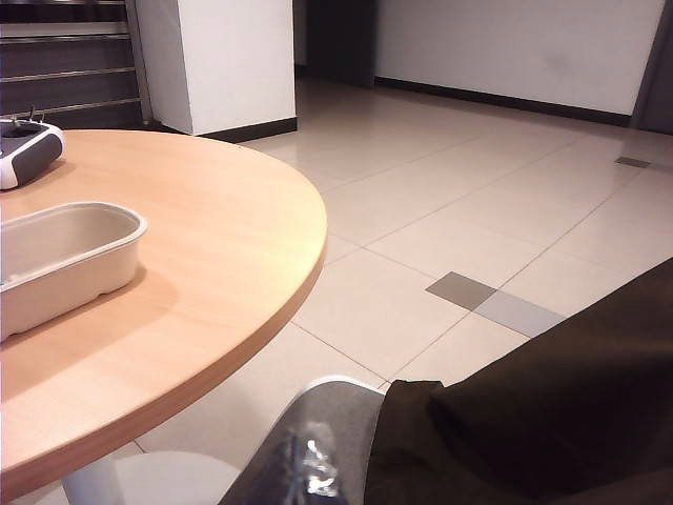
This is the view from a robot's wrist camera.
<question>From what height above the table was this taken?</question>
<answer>The camera is at 0.236 meters.</answer>
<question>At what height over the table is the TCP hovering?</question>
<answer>The drop is 0.158 meters.</answer>
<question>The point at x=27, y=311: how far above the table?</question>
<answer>It's 0.020 meters up.</answer>
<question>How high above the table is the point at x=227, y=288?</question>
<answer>Its height is 0.000 meters.</answer>
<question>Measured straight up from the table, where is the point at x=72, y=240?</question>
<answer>It's 0.019 meters up.</answer>
